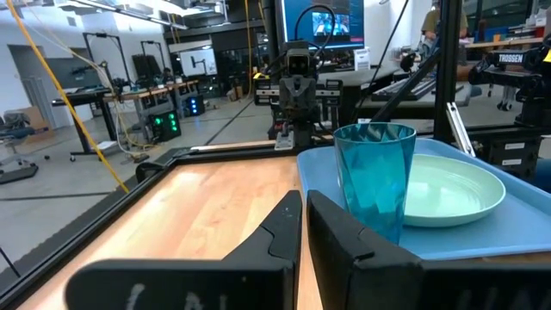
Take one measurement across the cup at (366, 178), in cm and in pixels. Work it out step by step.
Real size: about 7.5 cm
Opposite edges: (338, 174), (406, 185)
Size in the image = sqrt((406 - 338)^2 + (185 - 174)^2) = 69 px
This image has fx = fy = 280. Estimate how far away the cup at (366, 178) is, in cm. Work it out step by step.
Distance from the camera = focal length * real size / size in the image = 280 * 7.5 / 69 = 30.4 cm
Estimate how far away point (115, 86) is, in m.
3.701
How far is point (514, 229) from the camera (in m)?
0.370
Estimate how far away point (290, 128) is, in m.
0.885
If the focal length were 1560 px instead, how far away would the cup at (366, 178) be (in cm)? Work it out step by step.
Distance from the camera = focal length * real size / size in the image = 1560 * 7.5 / 69 = 169.6 cm
